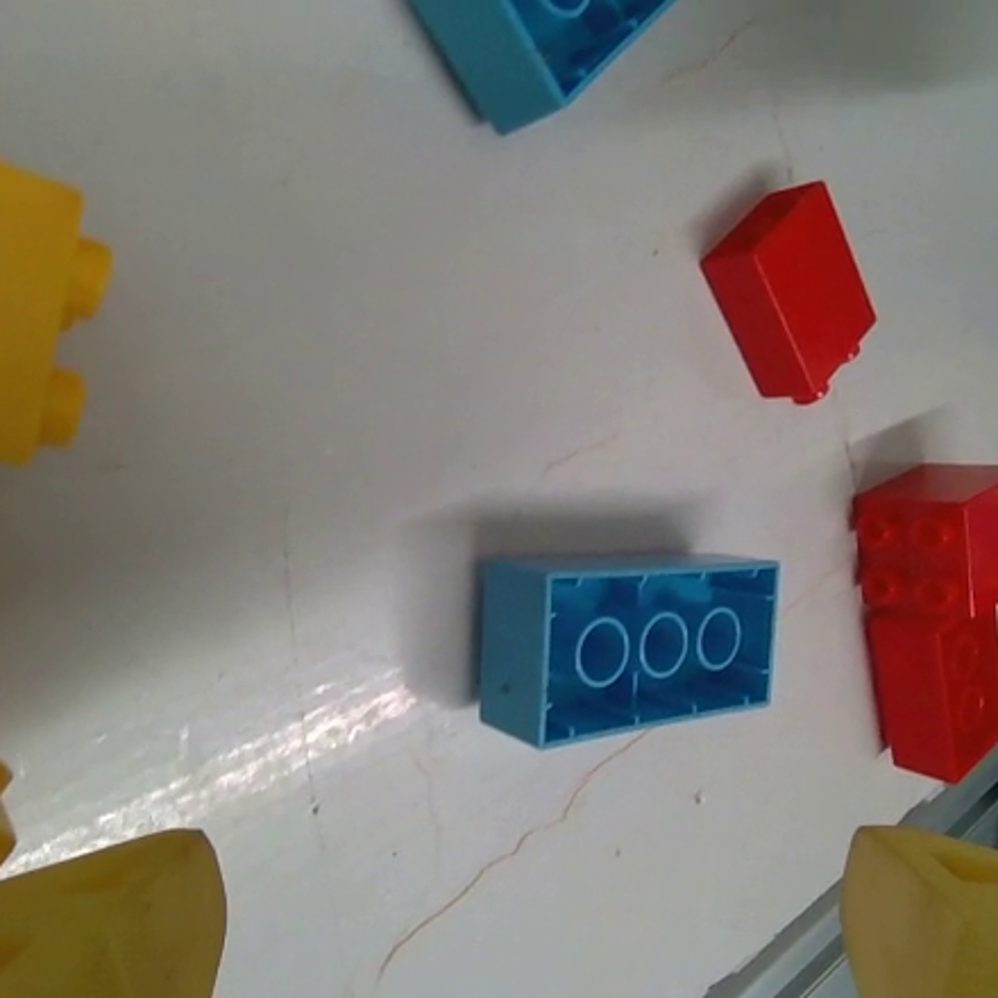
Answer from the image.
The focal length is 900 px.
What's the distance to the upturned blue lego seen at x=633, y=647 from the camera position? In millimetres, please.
Roughly 171 mm from the viewpoint.
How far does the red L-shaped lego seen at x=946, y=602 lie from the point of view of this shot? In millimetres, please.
227 mm from the camera.
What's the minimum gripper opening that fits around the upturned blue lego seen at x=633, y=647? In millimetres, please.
About 32 mm.
